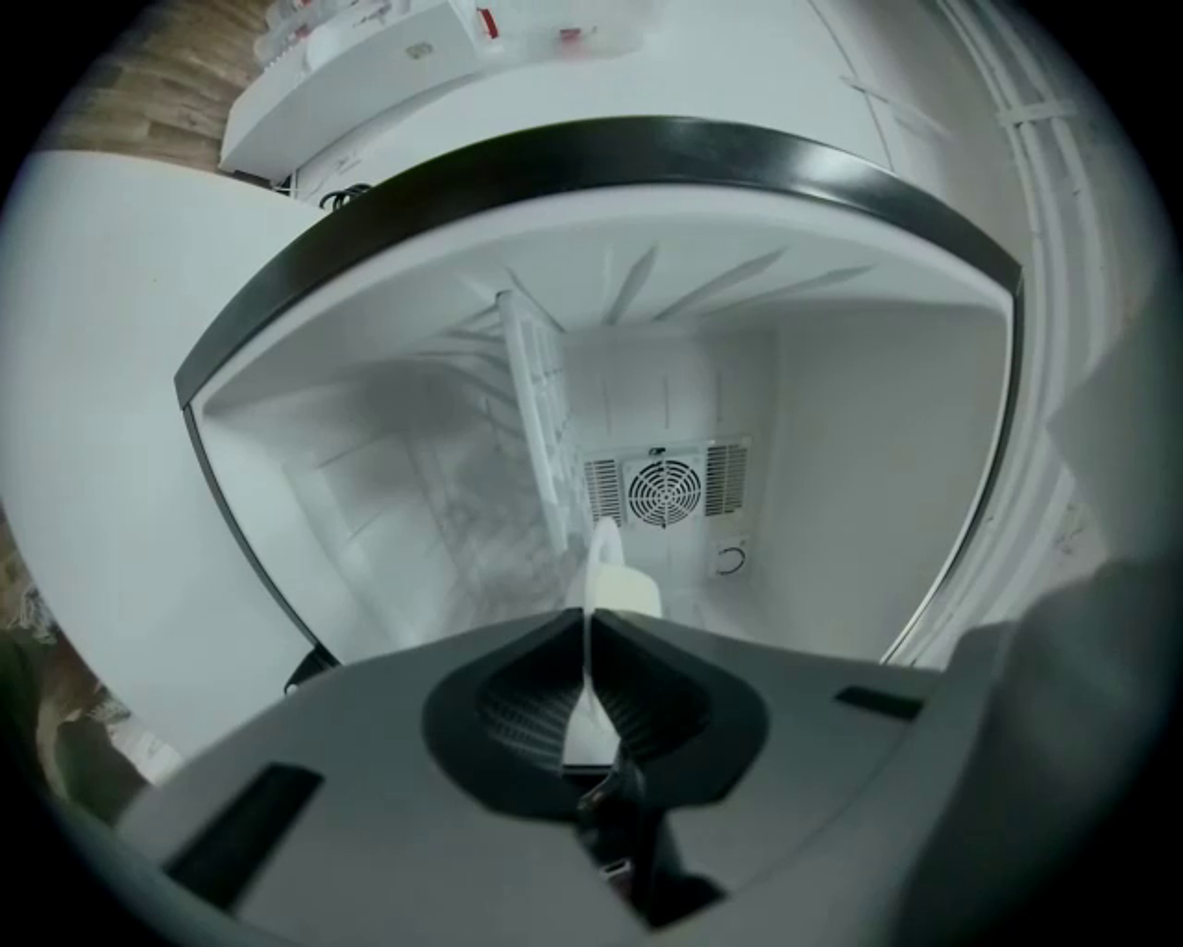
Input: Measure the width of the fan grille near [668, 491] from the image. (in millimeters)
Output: Looks like 81 mm.
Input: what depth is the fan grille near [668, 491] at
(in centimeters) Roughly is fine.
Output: The fan grille near [668, 491] sits about 29 cm away.
